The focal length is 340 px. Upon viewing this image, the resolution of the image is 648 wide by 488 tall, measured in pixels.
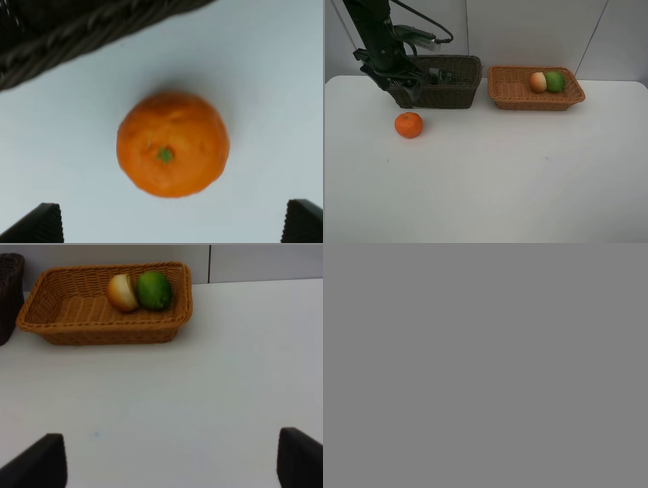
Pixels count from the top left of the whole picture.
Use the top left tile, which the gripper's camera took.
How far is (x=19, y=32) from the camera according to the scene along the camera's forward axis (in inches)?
9.41

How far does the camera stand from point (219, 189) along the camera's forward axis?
0.26 meters

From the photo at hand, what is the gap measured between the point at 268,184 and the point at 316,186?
0.03m

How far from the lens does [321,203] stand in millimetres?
251

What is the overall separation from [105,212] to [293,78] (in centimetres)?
17.5

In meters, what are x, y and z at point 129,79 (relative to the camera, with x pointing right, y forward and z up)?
(-0.023, 0.250, 0.030)

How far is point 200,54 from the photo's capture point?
239 mm

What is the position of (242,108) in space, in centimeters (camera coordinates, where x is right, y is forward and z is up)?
(5.7, 24.4, 0.9)

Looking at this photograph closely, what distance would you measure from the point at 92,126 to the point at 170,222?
97 mm

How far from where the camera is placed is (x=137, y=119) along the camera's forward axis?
0.21m

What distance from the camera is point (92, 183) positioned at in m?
0.27

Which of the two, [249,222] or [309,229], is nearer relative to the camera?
[309,229]

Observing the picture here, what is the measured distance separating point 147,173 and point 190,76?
0.08 meters

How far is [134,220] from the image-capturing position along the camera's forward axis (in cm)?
27.6

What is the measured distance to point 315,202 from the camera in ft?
0.82

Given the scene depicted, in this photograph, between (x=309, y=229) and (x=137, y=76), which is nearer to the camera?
(x=309, y=229)

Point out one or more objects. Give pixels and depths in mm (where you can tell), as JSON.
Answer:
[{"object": "dark brown basket", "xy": [63, 30]}, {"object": "orange mandarin", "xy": [172, 144], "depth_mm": 203}]

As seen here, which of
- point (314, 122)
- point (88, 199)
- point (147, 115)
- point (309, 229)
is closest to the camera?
point (309, 229)
